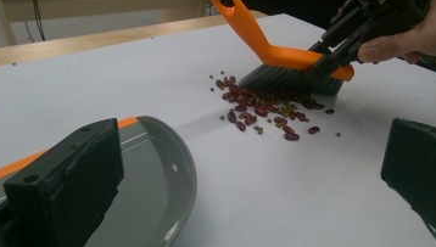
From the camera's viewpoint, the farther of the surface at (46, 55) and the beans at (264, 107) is the surface at (46, 55).
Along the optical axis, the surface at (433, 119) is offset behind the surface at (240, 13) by 109mm.
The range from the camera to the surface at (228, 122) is 294mm.
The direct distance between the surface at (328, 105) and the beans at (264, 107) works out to 95mm.
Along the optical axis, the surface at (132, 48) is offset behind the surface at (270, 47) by 125mm.
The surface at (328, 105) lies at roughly 352mm from the camera.
